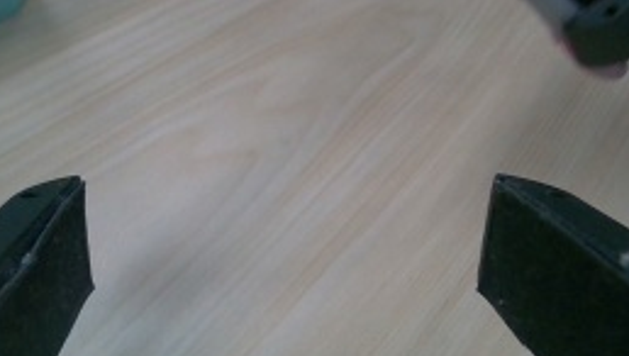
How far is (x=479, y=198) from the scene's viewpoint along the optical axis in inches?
8.82

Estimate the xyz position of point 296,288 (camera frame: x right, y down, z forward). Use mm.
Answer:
(-6, 36, 174)

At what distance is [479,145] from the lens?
0.241 meters

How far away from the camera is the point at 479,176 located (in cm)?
23.1

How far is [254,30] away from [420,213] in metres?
0.106

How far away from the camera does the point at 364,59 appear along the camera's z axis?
0.809ft

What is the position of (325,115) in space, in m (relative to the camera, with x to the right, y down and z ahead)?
(0.004, -0.025, 0.220)

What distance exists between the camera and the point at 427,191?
217 mm

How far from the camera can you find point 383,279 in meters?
0.188

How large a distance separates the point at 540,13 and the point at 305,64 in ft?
0.320

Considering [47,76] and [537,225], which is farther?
[47,76]

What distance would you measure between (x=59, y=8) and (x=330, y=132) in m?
0.121

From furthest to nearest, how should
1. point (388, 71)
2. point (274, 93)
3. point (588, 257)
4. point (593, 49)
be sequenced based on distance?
point (388, 71)
point (274, 93)
point (593, 49)
point (588, 257)

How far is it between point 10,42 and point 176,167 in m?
0.081

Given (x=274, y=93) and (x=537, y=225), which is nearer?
(x=537, y=225)

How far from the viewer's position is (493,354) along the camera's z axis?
0.187 metres

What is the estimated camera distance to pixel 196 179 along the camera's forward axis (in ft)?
0.598

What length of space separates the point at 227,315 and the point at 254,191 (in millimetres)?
47

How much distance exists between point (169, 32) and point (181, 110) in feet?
0.136

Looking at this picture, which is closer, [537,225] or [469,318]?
[537,225]

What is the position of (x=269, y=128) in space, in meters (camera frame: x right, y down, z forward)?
(-0.018, -0.019, 0.206)

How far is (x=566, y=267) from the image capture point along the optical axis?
0.080m

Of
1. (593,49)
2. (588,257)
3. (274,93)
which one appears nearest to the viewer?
(588,257)
